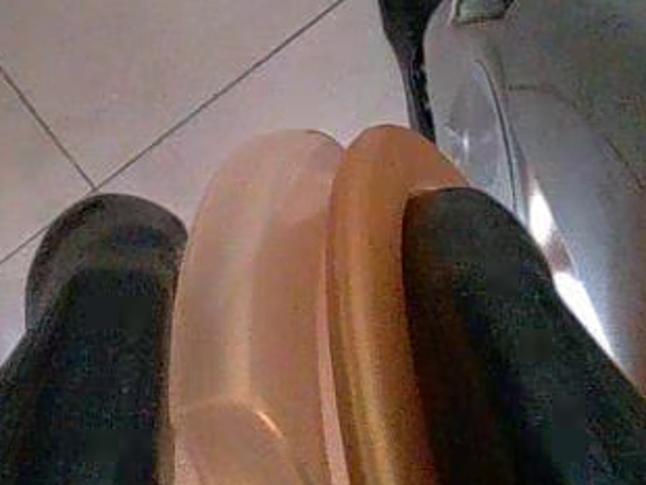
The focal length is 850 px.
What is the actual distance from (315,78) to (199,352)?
1.698 feet

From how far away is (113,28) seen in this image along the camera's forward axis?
0.57 metres

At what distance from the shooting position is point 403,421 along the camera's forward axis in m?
0.07

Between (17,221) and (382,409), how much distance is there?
1.914ft

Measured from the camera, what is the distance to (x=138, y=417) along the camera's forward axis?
0.06m

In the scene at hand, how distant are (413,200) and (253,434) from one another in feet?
0.11

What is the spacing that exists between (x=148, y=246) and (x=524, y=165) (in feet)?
0.40

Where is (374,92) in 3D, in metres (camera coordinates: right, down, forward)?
(0.033, -0.103, 0.578)

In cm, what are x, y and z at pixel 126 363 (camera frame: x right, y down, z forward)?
(-1.5, 0.9, 6.4)

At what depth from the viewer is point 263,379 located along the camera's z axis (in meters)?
0.07

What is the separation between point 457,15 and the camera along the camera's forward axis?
0.27m

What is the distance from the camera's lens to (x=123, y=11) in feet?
1.85

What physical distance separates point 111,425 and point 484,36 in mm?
199

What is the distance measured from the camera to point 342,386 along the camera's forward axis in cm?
7.3

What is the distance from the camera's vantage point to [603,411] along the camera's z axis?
0.06m

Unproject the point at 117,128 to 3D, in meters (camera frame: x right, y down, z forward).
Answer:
(-0.148, -0.082, 0.586)

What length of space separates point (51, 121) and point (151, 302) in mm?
554

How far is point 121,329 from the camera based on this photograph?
2.61 inches
